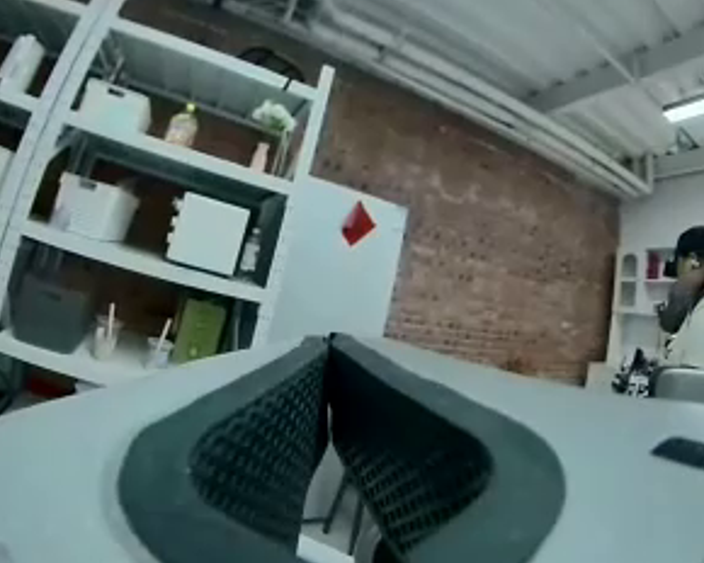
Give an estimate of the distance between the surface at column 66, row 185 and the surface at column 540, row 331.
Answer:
336.0 centimeters.
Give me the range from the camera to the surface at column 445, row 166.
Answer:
249.3 centimeters.
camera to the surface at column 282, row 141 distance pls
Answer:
179.9 centimeters.
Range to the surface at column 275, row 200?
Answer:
155.3 centimeters.
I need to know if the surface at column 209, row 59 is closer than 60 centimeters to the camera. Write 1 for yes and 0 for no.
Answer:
0
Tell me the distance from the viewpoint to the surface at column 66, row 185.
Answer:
110.6 centimeters.
